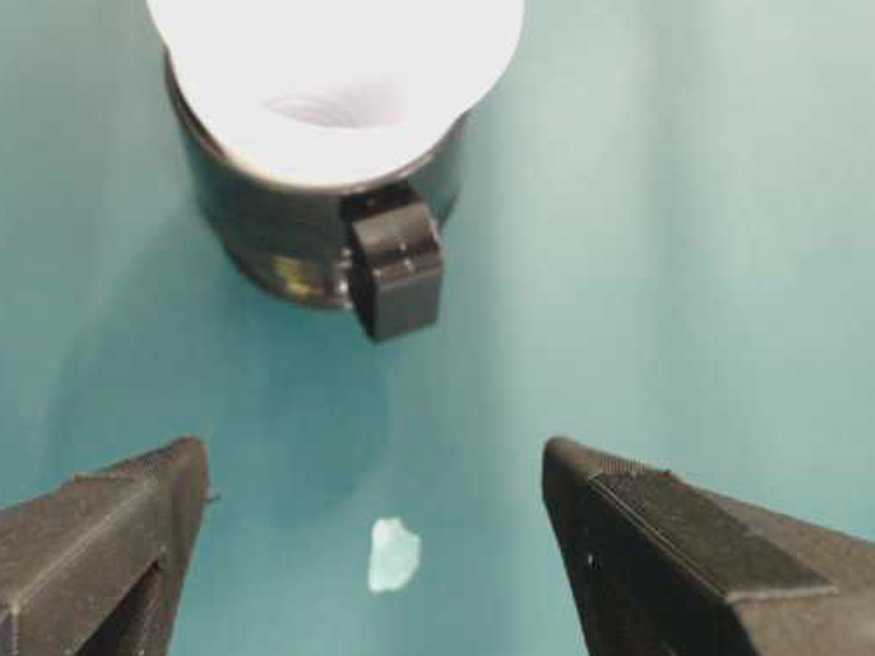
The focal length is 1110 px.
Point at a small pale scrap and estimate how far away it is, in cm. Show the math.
Pixel: (394, 545)
Opposite edges: (392, 590), (398, 518)
Apparent size = √((398 − 392)² + (590 − 518)²) = 72 px
Physical size ≈ 1.8 cm
Depth = focal length × physical size ÷ apparent size = 1110 × 1.8 ÷ 72 = 27.8 cm
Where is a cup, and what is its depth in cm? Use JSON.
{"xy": [375, 157], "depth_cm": 22.4}
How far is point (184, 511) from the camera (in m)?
0.152
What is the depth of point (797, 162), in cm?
31.9
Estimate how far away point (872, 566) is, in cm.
10.5
